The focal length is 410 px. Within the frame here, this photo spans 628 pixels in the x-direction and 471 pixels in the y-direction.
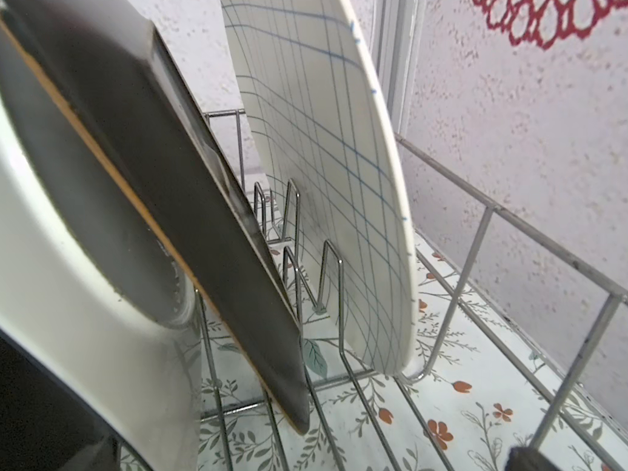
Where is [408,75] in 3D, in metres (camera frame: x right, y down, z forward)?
(0.111, -0.176, 0.481)

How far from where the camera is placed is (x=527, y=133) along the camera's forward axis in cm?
34.6

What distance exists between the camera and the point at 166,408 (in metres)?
0.165

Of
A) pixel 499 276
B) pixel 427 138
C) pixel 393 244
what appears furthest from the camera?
pixel 427 138

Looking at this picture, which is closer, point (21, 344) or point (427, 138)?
point (21, 344)

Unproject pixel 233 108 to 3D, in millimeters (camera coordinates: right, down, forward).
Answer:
(-94, -139, 476)

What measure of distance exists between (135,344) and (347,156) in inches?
4.09

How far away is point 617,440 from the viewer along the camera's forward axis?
0.239 m

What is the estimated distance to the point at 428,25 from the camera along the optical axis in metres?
0.444

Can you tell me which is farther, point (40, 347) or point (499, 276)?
point (499, 276)

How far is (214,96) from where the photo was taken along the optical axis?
18.23 inches

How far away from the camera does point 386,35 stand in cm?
46.9

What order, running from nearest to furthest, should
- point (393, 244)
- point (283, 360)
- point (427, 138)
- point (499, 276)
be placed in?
1. point (393, 244)
2. point (283, 360)
3. point (499, 276)
4. point (427, 138)

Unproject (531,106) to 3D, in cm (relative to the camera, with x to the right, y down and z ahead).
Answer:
(17.9, -9.9, 33.7)

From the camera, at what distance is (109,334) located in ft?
0.458

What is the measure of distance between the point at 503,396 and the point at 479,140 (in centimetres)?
23.4

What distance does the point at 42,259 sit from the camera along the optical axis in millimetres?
121

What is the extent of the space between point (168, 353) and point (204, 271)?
0.196ft

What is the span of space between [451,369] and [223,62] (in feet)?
1.210

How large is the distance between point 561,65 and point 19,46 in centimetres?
34.1

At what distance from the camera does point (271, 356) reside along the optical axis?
169 millimetres

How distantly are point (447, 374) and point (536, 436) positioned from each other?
90mm

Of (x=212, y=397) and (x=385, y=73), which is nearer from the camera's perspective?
(x=212, y=397)
